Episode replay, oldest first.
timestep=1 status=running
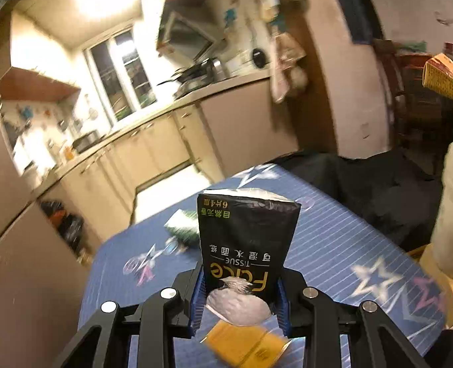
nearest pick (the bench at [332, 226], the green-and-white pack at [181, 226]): the bench
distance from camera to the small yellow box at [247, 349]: 16 cm
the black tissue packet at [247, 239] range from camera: 8 cm
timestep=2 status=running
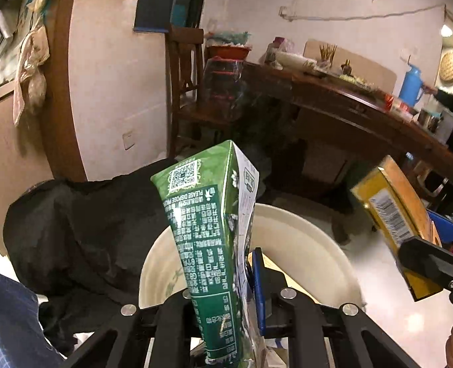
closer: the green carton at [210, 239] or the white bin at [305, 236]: the green carton
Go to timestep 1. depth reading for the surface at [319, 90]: 84 cm
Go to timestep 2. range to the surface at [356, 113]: 40 cm
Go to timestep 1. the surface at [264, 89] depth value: 101 cm
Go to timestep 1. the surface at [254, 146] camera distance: 112 cm
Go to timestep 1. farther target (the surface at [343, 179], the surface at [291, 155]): the surface at [291, 155]
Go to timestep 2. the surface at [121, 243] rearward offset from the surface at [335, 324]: 57 cm
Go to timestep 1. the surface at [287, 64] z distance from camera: 81 cm
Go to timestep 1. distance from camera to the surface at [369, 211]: 67 cm
